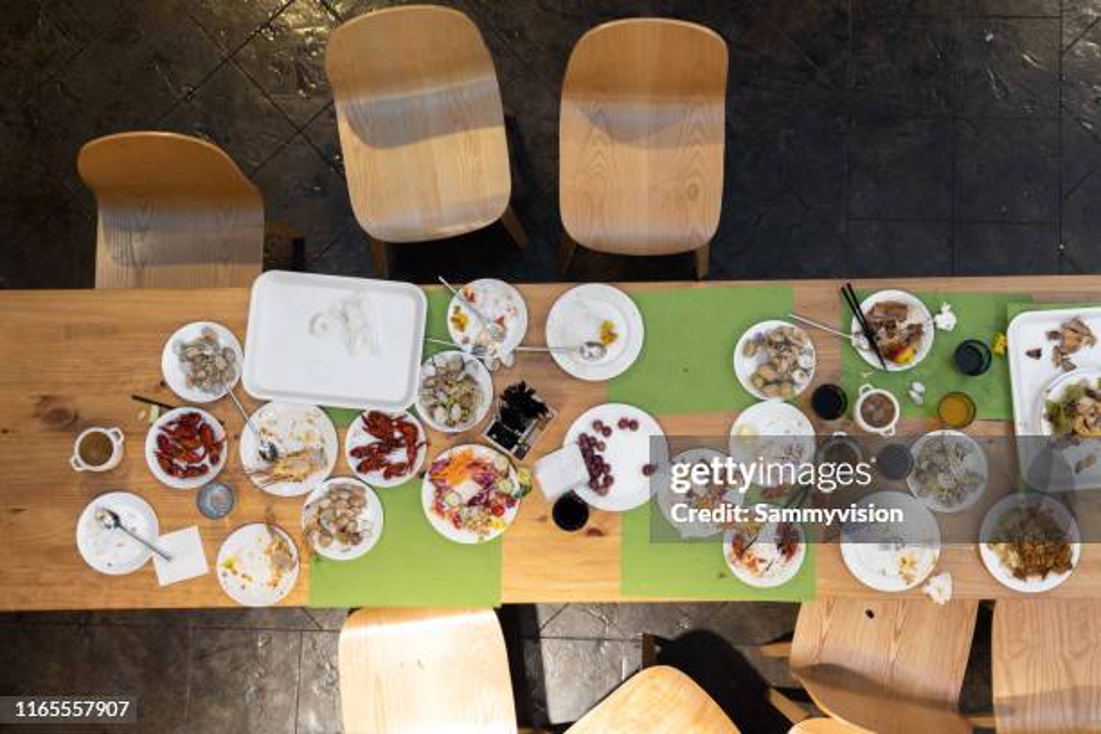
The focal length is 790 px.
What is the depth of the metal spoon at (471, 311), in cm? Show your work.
Opposite edges: (438, 276), (501, 338)
Actual span parallel to the image plane ~ 24.1 cm
Apparent span = sqrt((501 - 438)**2 + (338 - 276)**2) = 88 px
Depth = focal length * actual span / apparent span = 790 * 24.1 / 88 = 216.4 cm
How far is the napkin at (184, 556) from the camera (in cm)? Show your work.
Opposite edges: (152, 564), (205, 550)
Actual span parallel to the image plane ~ 14.3 cm
Apparent span = sqrt((205 - 152)**2 + (564 - 550)**2) = 55 px
Depth = focal length * actual span / apparent span = 790 * 14.3 / 55 = 205.4 cm
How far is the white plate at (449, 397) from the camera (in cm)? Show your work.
Opposite edges: (454, 349), (454, 433)
Actual span parallel to the image plane ~ 22.6 cm
Apparent span = 433 - 349 = 84 px
Depth = focal length * actual span / apparent span = 790 * 22.6 / 84 = 212.5 cm
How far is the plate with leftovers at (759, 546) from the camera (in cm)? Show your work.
Opposite edges: (723, 546), (807, 546)
Actual span parallel to the image plane ~ 21.8 cm
Apparent span = 807 - 723 = 84 px
Depth = focal length * actual span / apparent span = 790 * 21.8 / 84 = 205.0 cm
